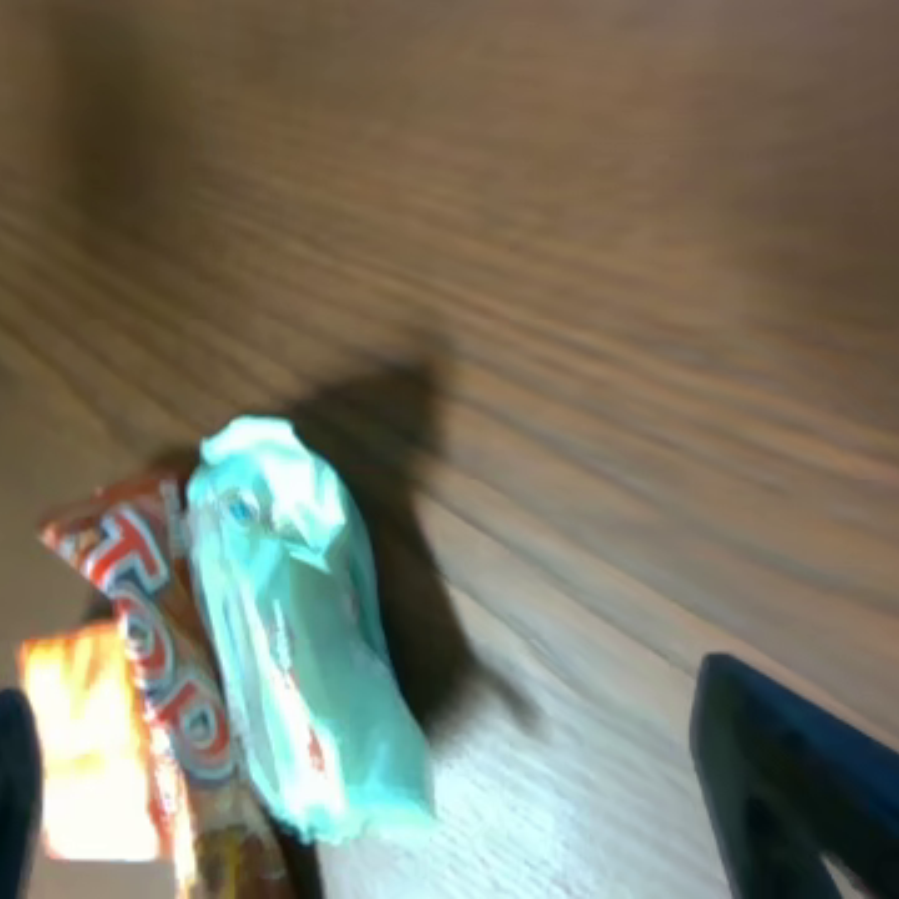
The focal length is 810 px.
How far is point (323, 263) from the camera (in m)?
0.258
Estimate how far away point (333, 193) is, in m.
0.258
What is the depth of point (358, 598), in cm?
22.9
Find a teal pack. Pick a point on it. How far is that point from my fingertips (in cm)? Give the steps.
Where the fingertips would meet: at (340, 743), depth ≈ 9.5 cm
Teal pack: at (280, 548), depth ≈ 22.2 cm
Ahead = object depth - fingertip depth = 22.2 - 9.5 = 12.7 cm
Right of the fingertips ≈ -1.7 cm
Down from the fingertips ≈ -0.7 cm
Distance = √(ahead² + right² + down²) = √(12.7² + (-1.7)² + (-0.7)²) = 12.8 cm
